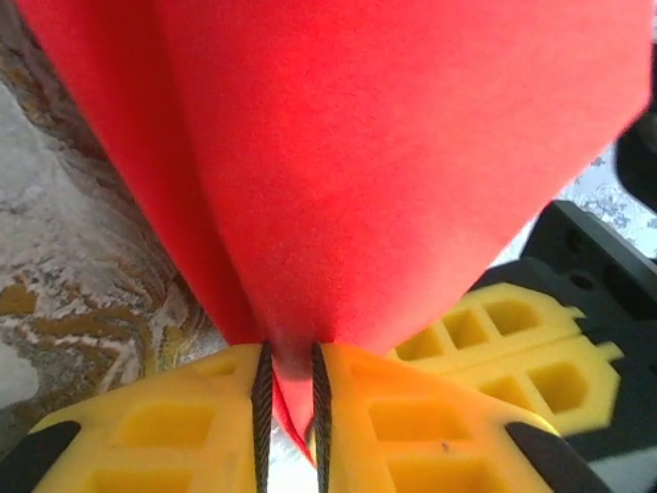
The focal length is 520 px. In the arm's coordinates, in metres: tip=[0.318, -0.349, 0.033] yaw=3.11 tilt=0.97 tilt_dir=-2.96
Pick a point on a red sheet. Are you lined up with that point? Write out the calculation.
Red sheet: at (339, 69)
Going straight down, the gripper lands at: (285, 368)
Error right in the picture ~ -0.002 m
Error up in the picture ~ 0.053 m
Picture right, in the arm's axes = (cos(yaw), sin(yaw)) = (cos(3.11), sin(3.11)) = (-1.000, 0.032)
Picture up, in the arm's axes = (-sin(yaw), cos(yaw)) = (-0.032, -1.000)
Move = error right * picture right + error up * picture up = -0.002 * (-1.000, 0.032) + 0.053 * (-0.032, -1.000) = (0.000, -0.053) m
Goal = tip + move = (0.318, -0.349) + (0.000, -0.053) = (0.318, -0.402) m
Length of the move = sqrt(0.000**2 + (-0.053)**2) = 0.053 m
Lined up (within 0.02 m)? 0.053 >= 0.02, so no
